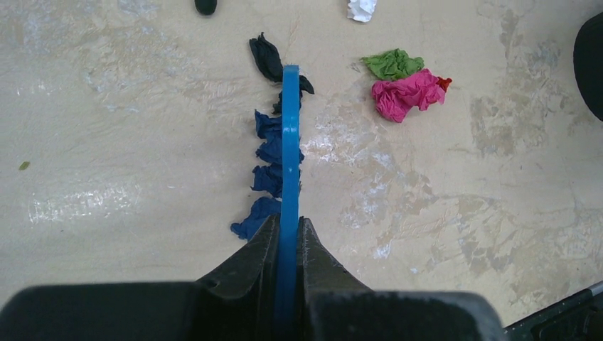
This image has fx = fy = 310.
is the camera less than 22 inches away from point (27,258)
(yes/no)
yes

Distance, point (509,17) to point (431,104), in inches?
around 8 inches

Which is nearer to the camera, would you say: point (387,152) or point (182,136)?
point (182,136)

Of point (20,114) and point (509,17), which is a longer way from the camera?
point (509,17)

